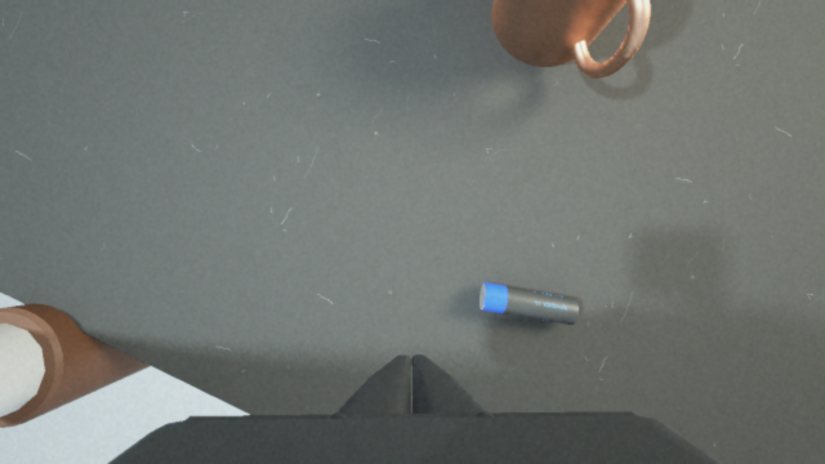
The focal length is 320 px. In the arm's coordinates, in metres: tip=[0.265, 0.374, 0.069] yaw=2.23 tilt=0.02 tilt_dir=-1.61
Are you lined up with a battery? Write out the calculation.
Battery: at (529, 303)
Where the gripper would land: (413, 310)
Offset right in the picture ~ 0.087 m
Offset up in the picture ~ 0.009 m
Picture right, in the arm's axes = (cos(yaw), sin(yaw)) = (cos(2.23), sin(2.23)) = (-0.612, 0.790)
Picture up, in the arm's axes = (-sin(yaw), cos(yaw)) = (-0.790, -0.612)
Move = offset right * picture right + offset up * picture up = 0.087 * (-0.612, 0.790) + 0.009 * (-0.790, -0.612) = (-0.060, 0.063) m
Target = tip + move = (0.265, 0.374) + (-0.060, 0.063) = (0.205, 0.437) m
Distance to move = sqrt((-0.060)**2 + 0.063**2) = 0.087 m
Lined up (within 0.02 m)? 0.087 >= 0.02, so no
